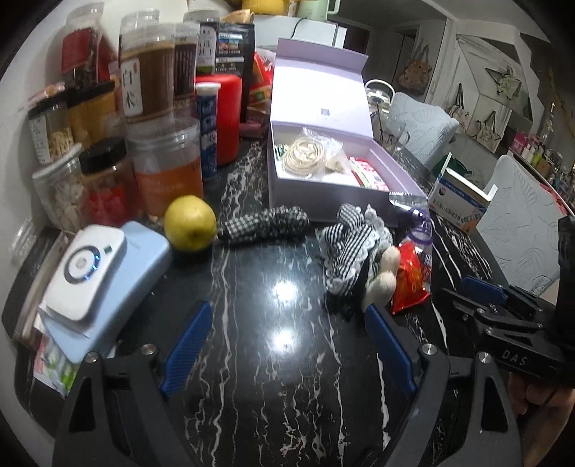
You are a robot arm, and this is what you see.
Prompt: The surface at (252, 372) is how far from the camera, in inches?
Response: 5.8

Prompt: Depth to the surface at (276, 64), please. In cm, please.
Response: 38.5

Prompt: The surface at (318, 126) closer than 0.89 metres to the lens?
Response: yes

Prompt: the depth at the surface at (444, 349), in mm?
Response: 171

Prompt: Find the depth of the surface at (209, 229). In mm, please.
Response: 198

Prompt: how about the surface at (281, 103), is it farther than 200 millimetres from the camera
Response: yes

